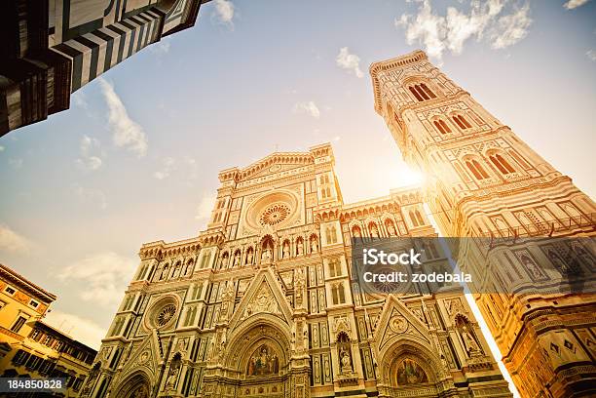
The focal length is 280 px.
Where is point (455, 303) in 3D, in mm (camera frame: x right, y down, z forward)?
(7852, 5227, 14172)

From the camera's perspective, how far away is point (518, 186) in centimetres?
1578

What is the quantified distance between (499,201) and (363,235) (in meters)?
7.92

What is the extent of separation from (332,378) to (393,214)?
1102 cm

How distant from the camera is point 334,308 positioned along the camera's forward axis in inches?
621

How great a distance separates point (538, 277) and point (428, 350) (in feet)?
18.6

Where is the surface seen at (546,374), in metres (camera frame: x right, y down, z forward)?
(9.07, 6.37, 10.35)

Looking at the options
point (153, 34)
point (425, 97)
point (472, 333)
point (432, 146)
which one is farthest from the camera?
point (425, 97)

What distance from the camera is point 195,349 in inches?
663

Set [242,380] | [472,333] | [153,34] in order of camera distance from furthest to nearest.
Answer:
[242,380] > [472,333] > [153,34]

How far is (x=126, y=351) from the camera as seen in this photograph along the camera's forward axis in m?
18.2

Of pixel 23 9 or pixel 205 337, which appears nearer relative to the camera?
pixel 23 9

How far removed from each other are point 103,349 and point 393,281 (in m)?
18.9

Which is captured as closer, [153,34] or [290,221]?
[153,34]

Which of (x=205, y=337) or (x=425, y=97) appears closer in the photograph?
(x=205, y=337)

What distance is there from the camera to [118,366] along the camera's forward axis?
1756 centimetres

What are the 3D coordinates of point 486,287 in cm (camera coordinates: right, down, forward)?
(974, 456, 1467)

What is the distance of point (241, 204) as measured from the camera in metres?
26.0

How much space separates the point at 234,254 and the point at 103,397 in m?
11.0

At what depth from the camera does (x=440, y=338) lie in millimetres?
13414

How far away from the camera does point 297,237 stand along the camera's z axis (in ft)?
69.4

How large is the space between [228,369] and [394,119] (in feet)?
90.7

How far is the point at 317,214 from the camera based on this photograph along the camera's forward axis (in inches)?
826
